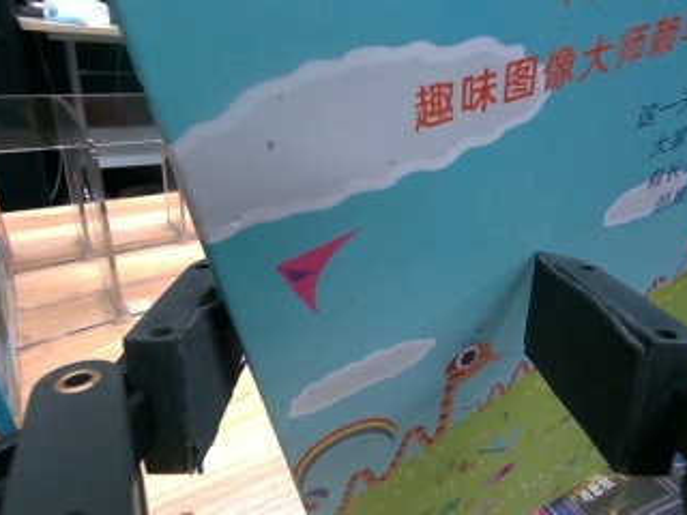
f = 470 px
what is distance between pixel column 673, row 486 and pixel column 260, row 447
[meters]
0.193 m

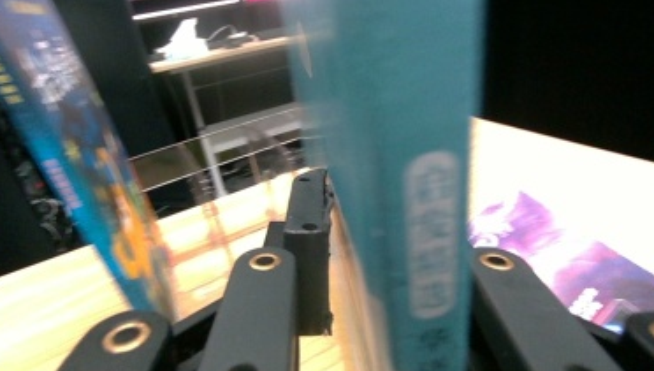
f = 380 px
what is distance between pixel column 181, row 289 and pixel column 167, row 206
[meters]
1.548 m

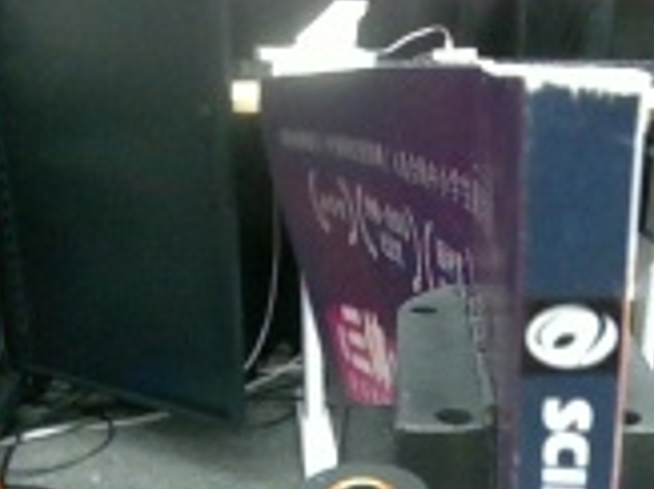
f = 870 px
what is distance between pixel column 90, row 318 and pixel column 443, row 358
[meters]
1.744 m

